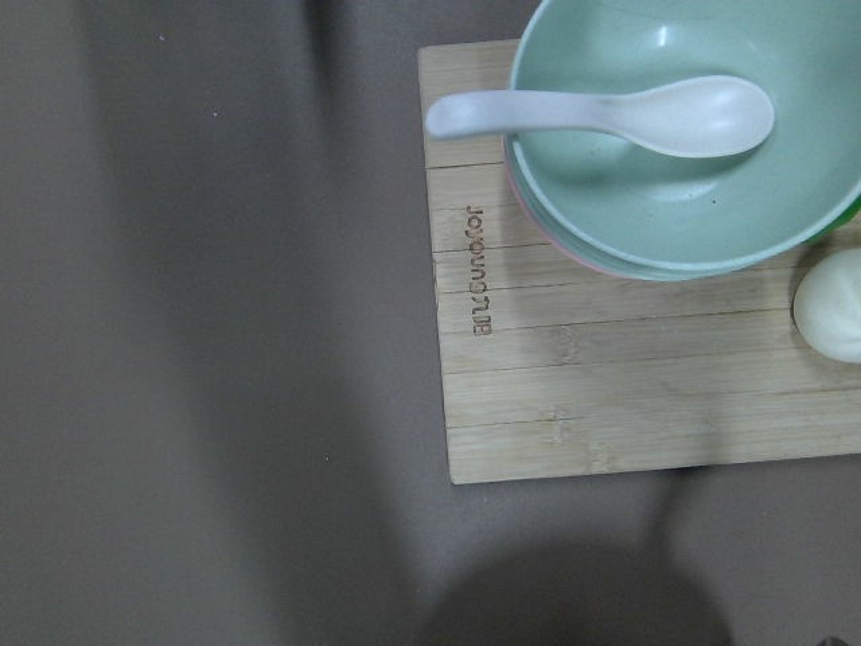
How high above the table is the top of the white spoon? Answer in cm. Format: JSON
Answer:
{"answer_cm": 11.3}
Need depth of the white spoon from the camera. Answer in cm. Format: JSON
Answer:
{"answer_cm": 26.4}
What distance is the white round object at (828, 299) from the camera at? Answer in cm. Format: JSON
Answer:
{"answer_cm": 31.8}
